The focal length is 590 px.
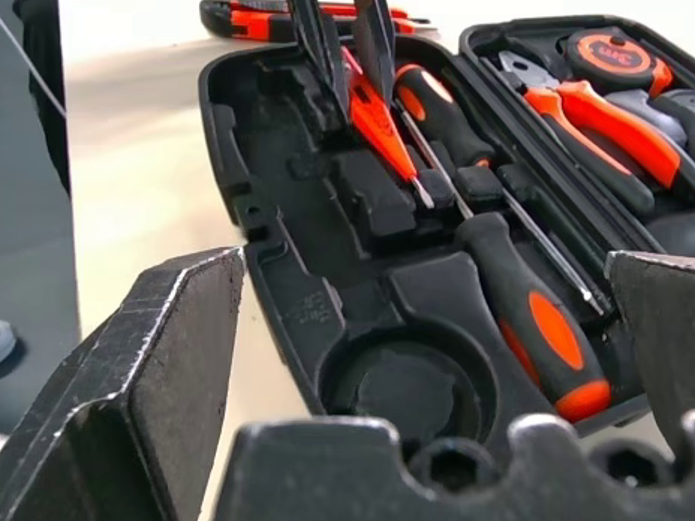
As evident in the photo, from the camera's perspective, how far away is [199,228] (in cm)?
25.6

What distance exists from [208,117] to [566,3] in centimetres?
31.6

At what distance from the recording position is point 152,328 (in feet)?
0.22

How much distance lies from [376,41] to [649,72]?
0.520ft

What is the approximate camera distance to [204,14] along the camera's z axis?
35.1cm

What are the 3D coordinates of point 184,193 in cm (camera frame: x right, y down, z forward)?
(-7.2, -3.0, 27.1)

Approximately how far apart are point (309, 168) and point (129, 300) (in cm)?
20.5

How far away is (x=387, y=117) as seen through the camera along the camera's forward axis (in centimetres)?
28.0

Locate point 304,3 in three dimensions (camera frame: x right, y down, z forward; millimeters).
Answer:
(-20, -119, 274)

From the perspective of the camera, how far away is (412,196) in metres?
0.25

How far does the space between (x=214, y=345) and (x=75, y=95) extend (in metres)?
0.29

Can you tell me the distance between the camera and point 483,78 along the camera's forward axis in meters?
0.30

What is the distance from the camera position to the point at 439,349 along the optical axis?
0.20 metres

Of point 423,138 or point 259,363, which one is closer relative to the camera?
point 259,363

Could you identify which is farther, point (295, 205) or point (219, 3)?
point (219, 3)

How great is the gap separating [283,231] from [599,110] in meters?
0.17

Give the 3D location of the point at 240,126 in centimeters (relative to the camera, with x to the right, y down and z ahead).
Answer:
(-5.1, -6.5, 28.9)

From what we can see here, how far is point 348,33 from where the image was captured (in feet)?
1.05

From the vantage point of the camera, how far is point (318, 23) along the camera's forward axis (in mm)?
276

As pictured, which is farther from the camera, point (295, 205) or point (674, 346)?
point (295, 205)

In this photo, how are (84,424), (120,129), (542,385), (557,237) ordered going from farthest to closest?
(120,129) → (557,237) → (542,385) → (84,424)

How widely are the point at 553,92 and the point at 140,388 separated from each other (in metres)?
0.28

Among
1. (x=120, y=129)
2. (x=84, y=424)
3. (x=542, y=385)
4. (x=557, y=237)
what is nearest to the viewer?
(x=84, y=424)
